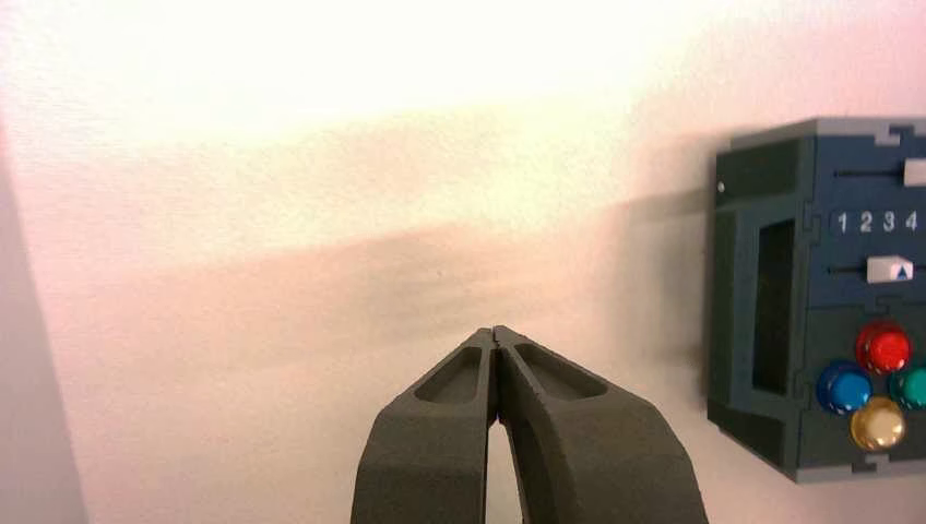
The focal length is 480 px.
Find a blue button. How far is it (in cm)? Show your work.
Pixel: (843, 384)
Opposite edges: (824, 407), (862, 369)
Size in pixels = √((862 - 824)² + (407 - 369)²) = 54 px
Physical size ≈ 3.1 cm
Distance = focal length × physical size / size in pixels = 480 × 3.1 / 54 = 27.6 cm
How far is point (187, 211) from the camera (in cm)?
32.4
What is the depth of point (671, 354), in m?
0.37
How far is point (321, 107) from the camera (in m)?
0.33
